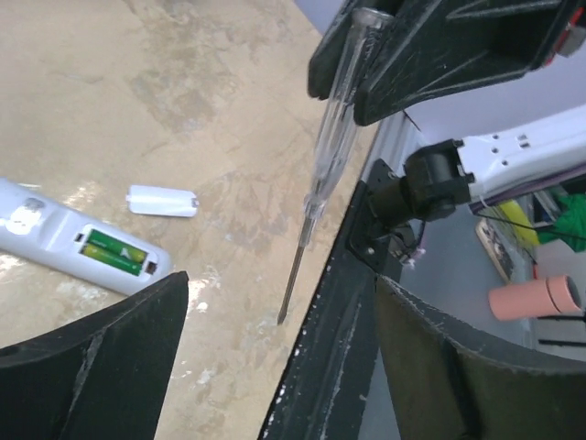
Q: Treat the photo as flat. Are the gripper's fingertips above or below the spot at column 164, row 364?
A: above
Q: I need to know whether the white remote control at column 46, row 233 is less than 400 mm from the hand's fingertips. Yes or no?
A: yes
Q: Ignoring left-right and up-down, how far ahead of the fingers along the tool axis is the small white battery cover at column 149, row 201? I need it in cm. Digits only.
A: 14.9
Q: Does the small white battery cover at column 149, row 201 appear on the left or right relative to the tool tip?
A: left
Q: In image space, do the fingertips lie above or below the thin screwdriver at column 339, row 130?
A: below
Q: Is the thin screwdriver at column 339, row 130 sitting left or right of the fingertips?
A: right
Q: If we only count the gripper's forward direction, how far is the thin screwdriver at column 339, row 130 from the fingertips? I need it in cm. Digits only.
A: 1.3
